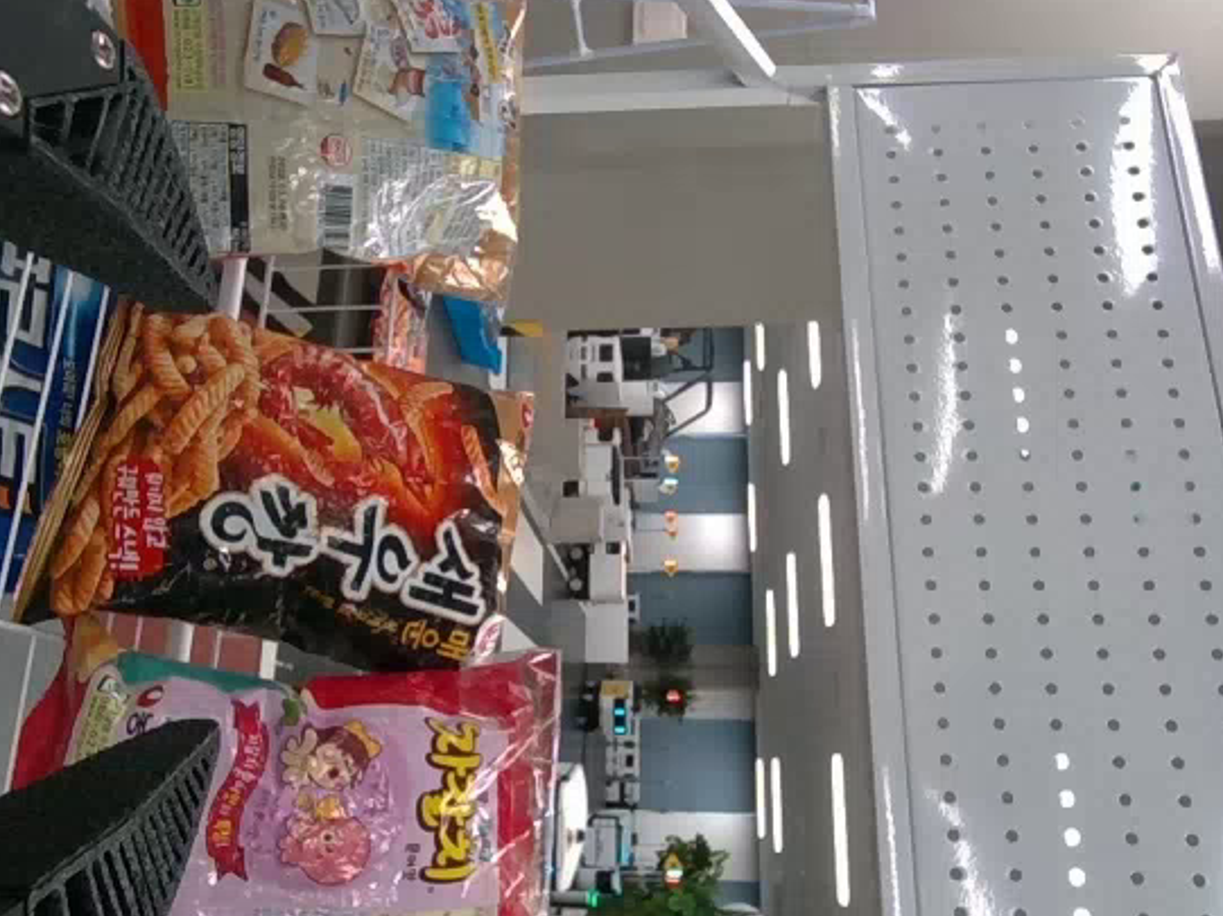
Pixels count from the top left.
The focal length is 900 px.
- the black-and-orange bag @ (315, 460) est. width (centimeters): 12.6
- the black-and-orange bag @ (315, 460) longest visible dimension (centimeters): 18.1
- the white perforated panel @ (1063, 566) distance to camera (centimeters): 41.1
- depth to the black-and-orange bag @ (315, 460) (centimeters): 37.0
